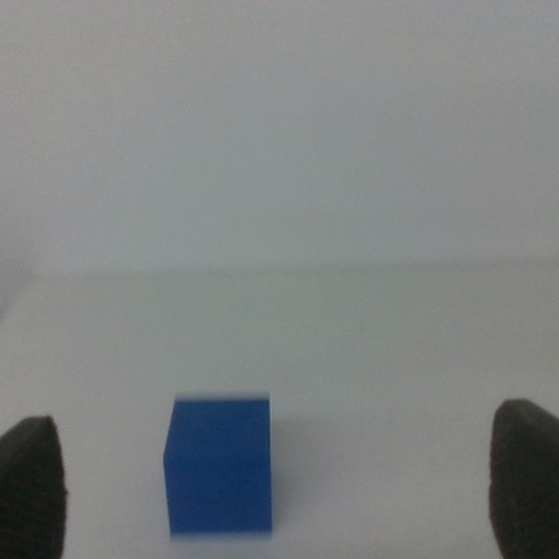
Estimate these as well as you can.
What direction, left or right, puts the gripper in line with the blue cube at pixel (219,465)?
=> With the gripper as reference, the blue cube at pixel (219,465) sits to the left.
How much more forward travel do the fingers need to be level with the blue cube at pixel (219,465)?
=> The blue cube at pixel (219,465) lies ahead of the gripper tips, along the gripper axis, by 16.8cm.
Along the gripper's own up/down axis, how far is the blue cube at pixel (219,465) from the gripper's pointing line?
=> In tool coordinates, the vertical delta from the gripper's pointing axis to the blue cube at pixel (219,465) is 12.1cm down.
